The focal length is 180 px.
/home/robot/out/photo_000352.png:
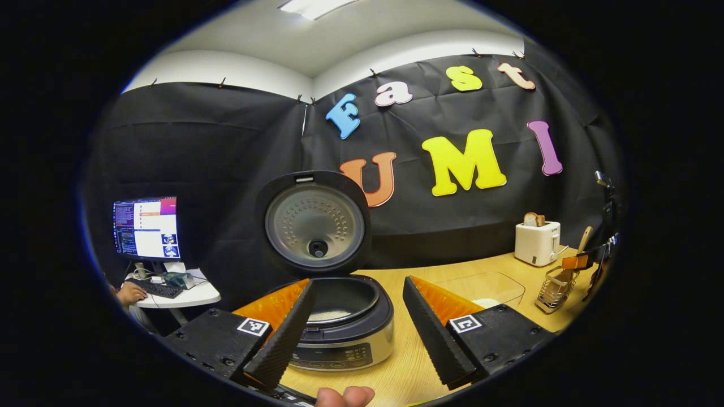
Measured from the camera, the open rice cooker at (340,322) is 16.9 centimetres away.
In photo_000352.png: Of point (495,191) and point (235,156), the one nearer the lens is point (495,191).
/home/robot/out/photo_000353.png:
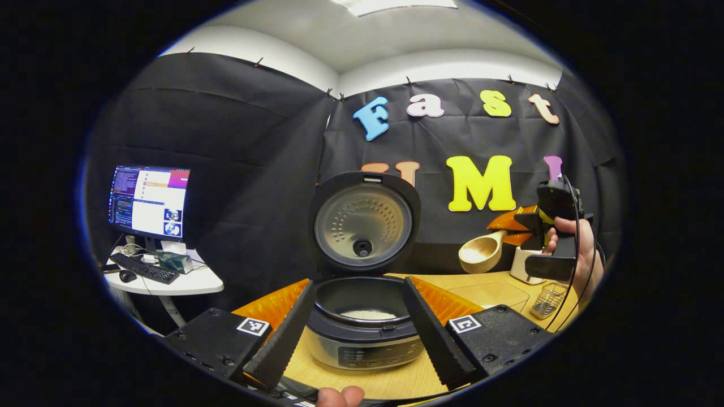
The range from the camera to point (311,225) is 31.4 centimetres.
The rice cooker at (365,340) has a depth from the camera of 14.4 centimetres.
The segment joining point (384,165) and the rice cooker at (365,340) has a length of 89.9 centimetres.
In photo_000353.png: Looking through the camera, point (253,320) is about 6.2 centimetres away.
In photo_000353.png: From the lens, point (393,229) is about 35.3 centimetres away.
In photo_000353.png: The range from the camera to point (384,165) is 93.6 centimetres.
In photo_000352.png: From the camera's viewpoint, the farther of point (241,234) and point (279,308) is point (241,234).
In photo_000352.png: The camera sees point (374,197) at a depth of 85.8 centimetres.
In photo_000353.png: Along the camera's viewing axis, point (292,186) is 96.1 centimetres out.
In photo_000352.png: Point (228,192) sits 76.0 centimetres from the camera.
